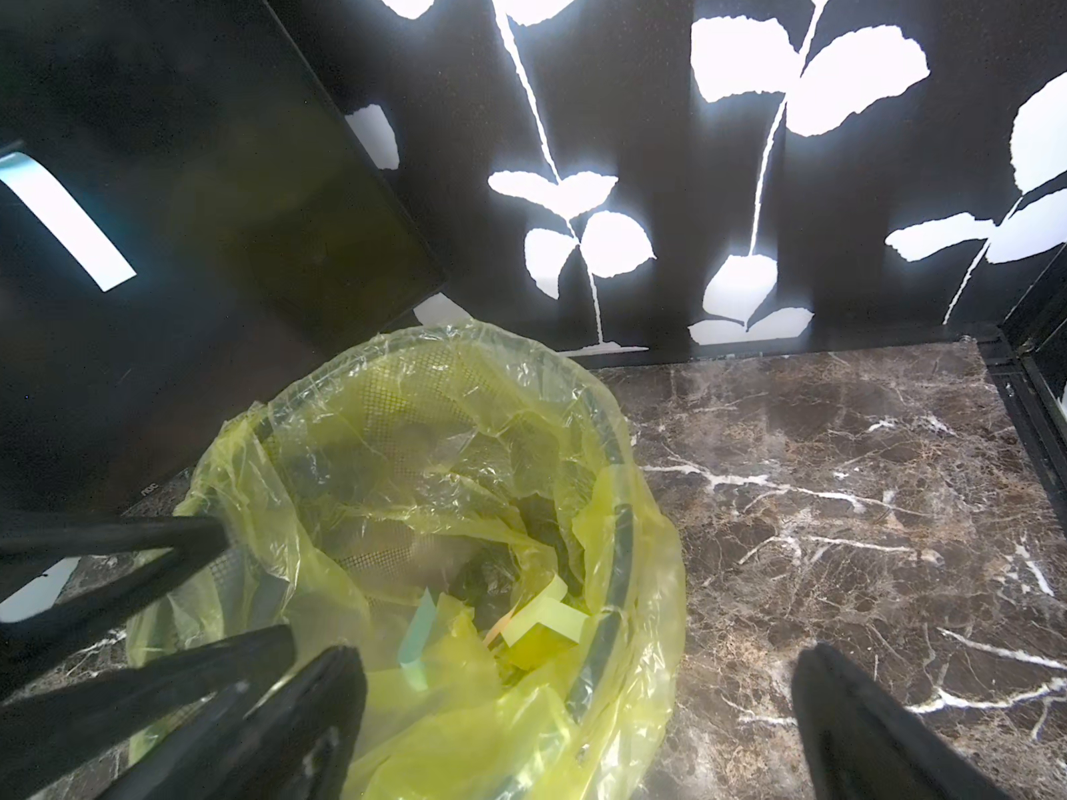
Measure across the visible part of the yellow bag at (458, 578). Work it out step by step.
True size ~ 26.6 cm
Endpoints: (204, 454), (673, 684)
Apparent size = sqrt((673 - 204)**2 + (684 - 454)**2) = 522 px
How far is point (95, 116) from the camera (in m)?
0.236
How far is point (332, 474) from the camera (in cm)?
27.7
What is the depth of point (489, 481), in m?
0.378
